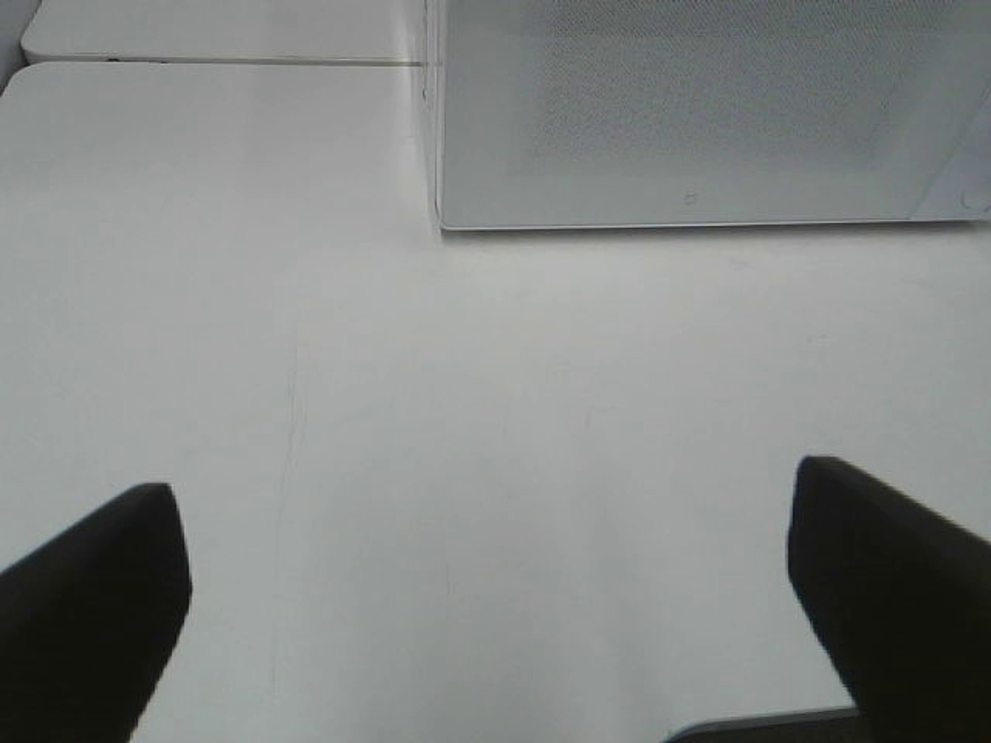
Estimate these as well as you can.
the microwave seen at 697,116 from gripper fingertips (centimetres): 40.7
